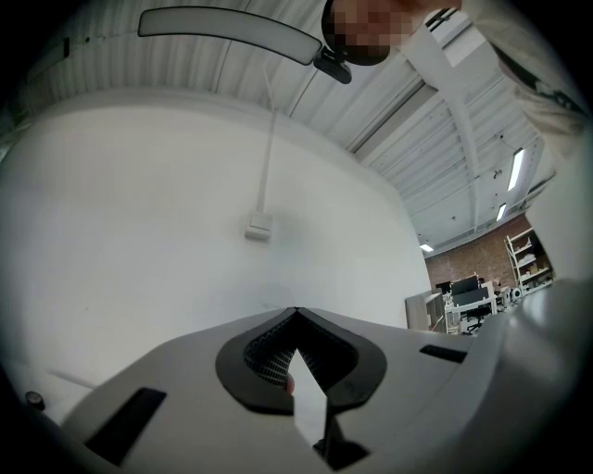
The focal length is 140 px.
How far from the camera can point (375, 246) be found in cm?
81.5

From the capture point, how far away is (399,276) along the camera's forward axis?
2.785 feet

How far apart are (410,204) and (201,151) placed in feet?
9.16

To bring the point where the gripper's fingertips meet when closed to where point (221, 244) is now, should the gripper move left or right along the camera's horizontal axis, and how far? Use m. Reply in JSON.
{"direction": "left", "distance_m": 0.242}

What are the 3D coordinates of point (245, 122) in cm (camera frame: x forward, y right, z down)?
(71.5, -33.1, -74.1)

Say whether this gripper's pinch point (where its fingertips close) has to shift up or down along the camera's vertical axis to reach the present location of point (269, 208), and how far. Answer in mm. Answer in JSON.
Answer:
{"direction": "up", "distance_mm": 170}

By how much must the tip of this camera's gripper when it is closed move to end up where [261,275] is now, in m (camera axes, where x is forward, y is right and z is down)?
(0.318, -0.119, 0.066)

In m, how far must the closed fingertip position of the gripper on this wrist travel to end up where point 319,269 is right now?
0.45

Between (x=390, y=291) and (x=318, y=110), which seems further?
(x=318, y=110)

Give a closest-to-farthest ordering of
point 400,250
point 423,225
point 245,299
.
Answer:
1. point 245,299
2. point 400,250
3. point 423,225

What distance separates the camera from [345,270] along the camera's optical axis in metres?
0.60

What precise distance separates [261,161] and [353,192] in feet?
2.19

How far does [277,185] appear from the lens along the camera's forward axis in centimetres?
61.7

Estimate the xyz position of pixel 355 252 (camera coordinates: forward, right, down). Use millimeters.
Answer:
(689, 302, 74)

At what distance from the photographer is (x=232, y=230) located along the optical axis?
0.44 m

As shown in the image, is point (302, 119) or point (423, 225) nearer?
point (302, 119)

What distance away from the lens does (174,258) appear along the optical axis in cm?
32.1

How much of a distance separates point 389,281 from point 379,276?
116 millimetres

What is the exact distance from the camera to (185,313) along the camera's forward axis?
284 millimetres

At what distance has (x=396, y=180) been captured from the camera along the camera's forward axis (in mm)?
1631

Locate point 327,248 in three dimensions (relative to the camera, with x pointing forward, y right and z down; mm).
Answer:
(606, 135, 47)

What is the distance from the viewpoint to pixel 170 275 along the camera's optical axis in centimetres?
29.9

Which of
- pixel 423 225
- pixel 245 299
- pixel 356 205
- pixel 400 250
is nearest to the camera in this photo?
pixel 245 299

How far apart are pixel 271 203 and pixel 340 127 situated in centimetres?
121.5

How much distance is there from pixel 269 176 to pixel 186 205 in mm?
373

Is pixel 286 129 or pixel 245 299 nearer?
pixel 245 299

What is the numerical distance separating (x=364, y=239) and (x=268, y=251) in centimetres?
58.7
